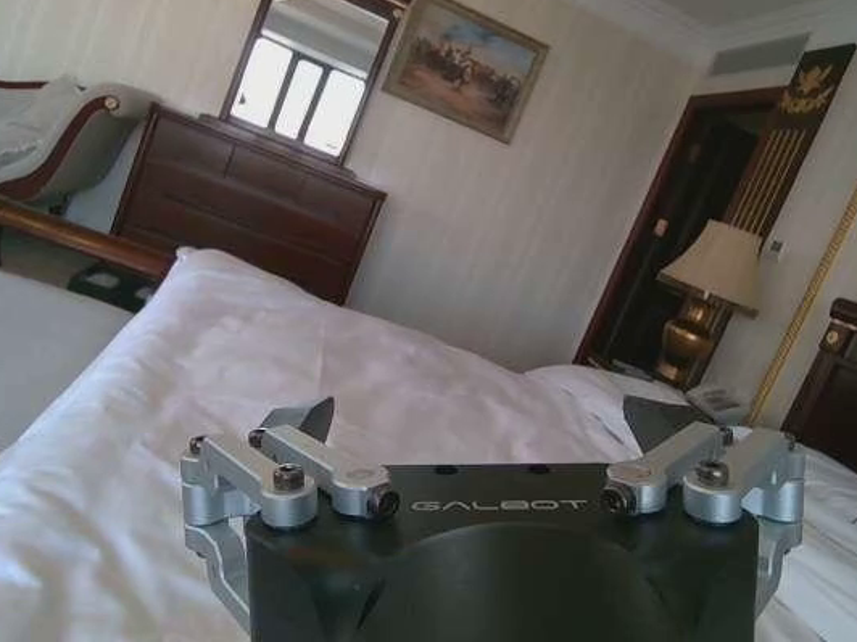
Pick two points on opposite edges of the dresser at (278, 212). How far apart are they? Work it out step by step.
True span: about 111.2 cm
Opposite edges: (133, 167), (366, 240)
Span in pixels = sqrt((366 - 133)^2 + (240 - 167)^2) = 244 px
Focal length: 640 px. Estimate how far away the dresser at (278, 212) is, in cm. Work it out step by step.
Depth = focal length * true span / span in pixels = 640 * 111.2 / 244 = 291.7 cm
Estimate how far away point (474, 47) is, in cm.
351.5
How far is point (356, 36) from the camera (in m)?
3.36
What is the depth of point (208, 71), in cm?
328.3
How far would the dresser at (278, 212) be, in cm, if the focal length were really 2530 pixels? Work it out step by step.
Depth = focal length * true span / span in pixels = 2530 * 111.2 / 244 = 1153.0 cm
